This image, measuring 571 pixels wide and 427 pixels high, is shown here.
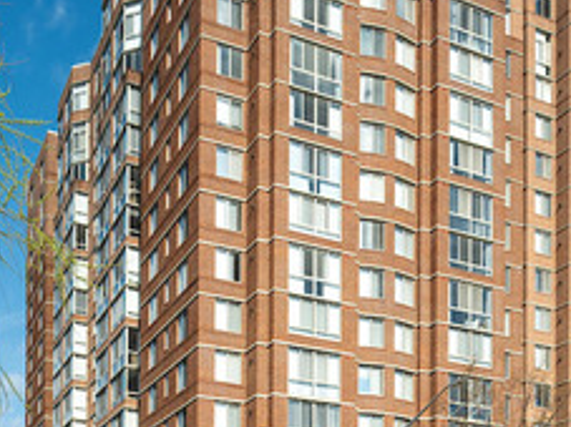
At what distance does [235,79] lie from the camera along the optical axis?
62.6 meters

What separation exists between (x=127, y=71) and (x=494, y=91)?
2598cm

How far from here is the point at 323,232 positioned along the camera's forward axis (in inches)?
2407

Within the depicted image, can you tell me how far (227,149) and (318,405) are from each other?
47.0ft

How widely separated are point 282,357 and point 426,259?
37.6 ft

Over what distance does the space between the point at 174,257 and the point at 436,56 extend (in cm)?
1905

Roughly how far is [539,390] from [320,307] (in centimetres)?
1312

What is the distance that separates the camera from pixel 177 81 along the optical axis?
222ft

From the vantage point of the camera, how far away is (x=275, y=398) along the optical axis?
57513mm

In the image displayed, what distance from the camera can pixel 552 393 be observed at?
73660 mm

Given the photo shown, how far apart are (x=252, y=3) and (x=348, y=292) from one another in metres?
16.5

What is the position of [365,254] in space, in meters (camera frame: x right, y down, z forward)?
(4.38, 2.24, 62.65)

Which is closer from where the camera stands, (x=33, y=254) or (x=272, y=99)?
(x=33, y=254)

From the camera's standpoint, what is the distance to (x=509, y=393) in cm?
5967

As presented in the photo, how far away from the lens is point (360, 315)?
6182 cm

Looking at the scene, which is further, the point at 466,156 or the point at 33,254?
the point at 466,156

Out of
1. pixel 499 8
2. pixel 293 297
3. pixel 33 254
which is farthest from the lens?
pixel 499 8

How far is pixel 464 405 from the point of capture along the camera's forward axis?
6213cm

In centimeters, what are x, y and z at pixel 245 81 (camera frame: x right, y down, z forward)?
(-215, -716, 6278)

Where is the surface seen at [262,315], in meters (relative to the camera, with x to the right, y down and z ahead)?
(-1.12, 5.14, 58.69)

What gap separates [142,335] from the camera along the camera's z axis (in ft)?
239

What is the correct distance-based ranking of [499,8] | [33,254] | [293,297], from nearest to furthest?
[33,254]
[293,297]
[499,8]
